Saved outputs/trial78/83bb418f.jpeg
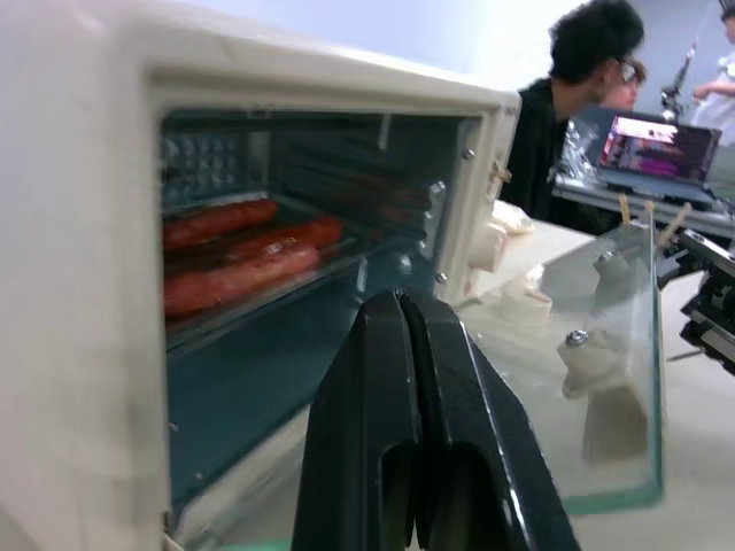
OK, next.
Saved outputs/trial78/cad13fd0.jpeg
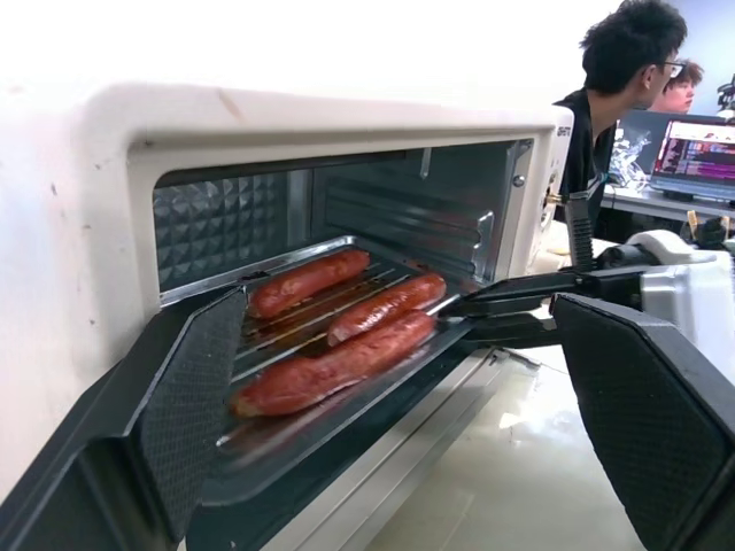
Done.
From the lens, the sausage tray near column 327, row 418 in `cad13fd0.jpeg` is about 20.8 cm away.
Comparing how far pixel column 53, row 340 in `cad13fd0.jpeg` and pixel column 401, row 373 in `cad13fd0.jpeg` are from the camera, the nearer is pixel column 53, row 340 in `cad13fd0.jpeg`.
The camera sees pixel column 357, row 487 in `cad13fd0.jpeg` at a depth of 21.2 cm.
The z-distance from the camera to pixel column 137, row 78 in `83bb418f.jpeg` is 10.1 cm.
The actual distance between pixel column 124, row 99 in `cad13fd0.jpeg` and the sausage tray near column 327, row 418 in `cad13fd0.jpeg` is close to 16.0 cm.
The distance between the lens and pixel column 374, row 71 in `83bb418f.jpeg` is 17.2 cm.
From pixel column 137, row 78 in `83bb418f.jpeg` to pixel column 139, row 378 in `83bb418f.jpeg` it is 7.8 cm.
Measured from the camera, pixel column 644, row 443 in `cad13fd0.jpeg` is 7.0 cm away.
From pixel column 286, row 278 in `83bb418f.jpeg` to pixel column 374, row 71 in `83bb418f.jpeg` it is 17.7 cm.
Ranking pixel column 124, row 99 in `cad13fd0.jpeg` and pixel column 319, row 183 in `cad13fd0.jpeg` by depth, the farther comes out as pixel column 319, row 183 in `cad13fd0.jpeg`.
